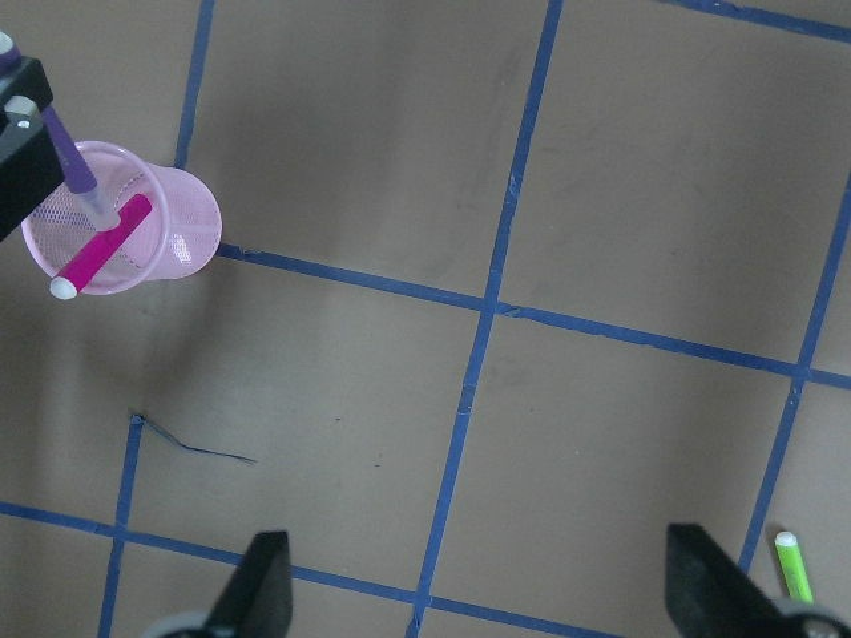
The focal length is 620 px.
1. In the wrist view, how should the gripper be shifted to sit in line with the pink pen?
20.5 cm to the left, then 7.7 cm up
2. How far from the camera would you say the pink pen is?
around 36.4 cm
